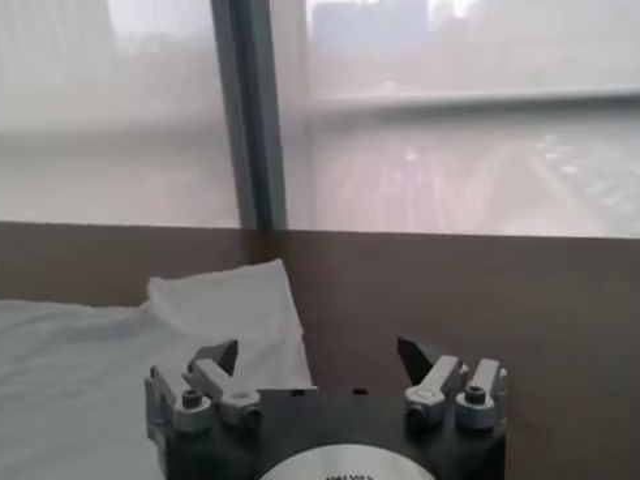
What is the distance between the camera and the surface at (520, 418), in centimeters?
32.1cm
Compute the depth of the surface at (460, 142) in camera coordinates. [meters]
0.687m
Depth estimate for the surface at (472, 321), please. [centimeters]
43.4cm
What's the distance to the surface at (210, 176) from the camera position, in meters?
0.781m
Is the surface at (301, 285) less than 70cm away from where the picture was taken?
yes
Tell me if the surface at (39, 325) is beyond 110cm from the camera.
no
